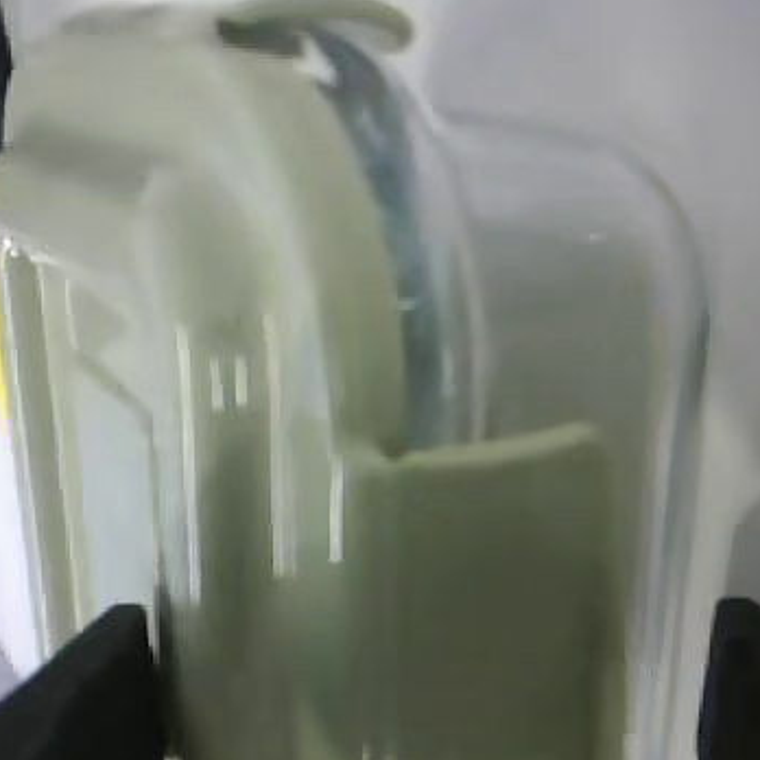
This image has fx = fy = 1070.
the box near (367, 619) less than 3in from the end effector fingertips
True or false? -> True.
